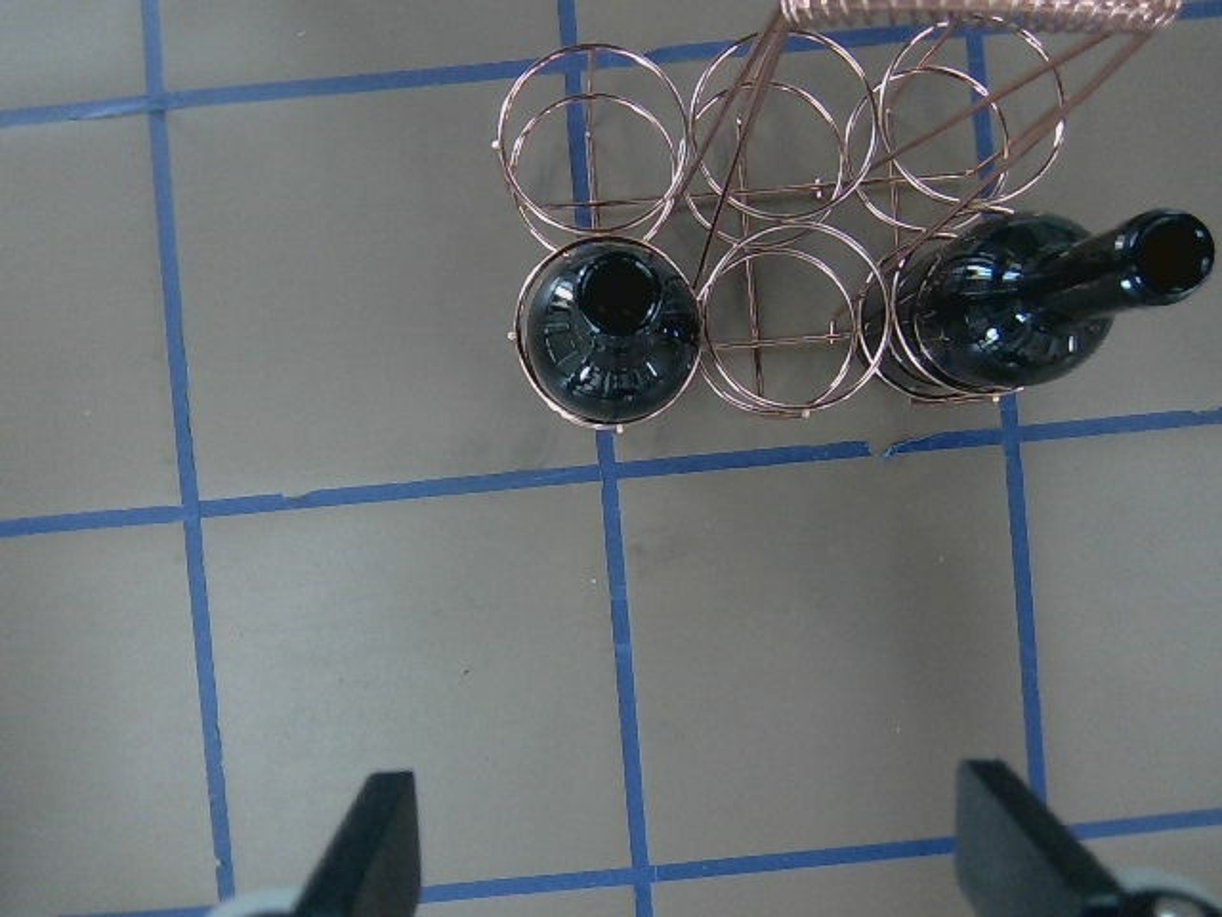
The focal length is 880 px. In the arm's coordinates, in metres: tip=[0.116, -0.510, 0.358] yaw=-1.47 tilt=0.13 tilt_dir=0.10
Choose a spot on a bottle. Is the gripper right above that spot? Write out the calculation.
Bottle: at (1016, 300)
Where the gripper would land: (640, 581)
Offset right in the picture ≈ 0.144 m
Offset up in the picture ≈ 0.123 m
Picture right, in the arm's axes = (cos(yaw), sin(yaw)) = (cos(-1.47), sin(-1.47)) = (0.101, -0.995)
Picture up, in the arm's axes = (-sin(yaw), cos(yaw)) = (0.995, 0.101)
Move = offset right · picture right + offset up · picture up = 0.144 · (0.101, -0.995) + 0.123 · (0.995, 0.101) = (0.137, -0.131) m
New position = tip + move = (0.116, -0.510) + (0.137, -0.131) = (0.253, -0.641) m
Distance to move = √(0.137² + (-0.131)²) = 0.190 m
Lined up (within 0.02 m)? 0.190 ≥ 0.02, so no
